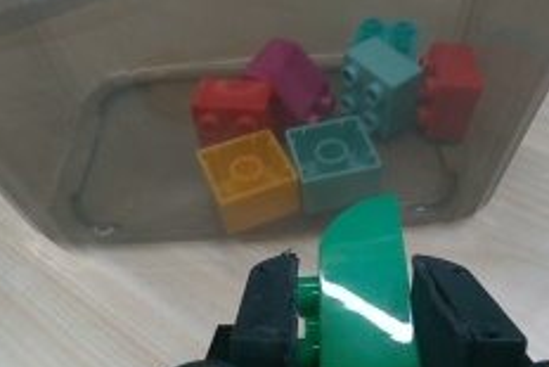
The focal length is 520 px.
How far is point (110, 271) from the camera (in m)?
0.208
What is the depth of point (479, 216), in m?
0.222
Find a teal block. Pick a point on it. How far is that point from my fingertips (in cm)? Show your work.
Where the fingertips would meet: pixel (351, 301), depth ≈ 11.2 cm
Teal block: pixel (334, 157), depth ≈ 17.6 cm
Forward = object depth - fingertip depth = 17.6 - 11.2 = 6.4 cm
Right of the fingertips ≈ -0.1 cm
Down from the fingertips ≈ -4.5 cm
Total distance = sqrt(forward^2 + right^2 + down^2) = sqrt(6.4^2 + (-0.1)^2 + (-4.5)^2) = 7.8 cm
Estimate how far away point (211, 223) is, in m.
0.203
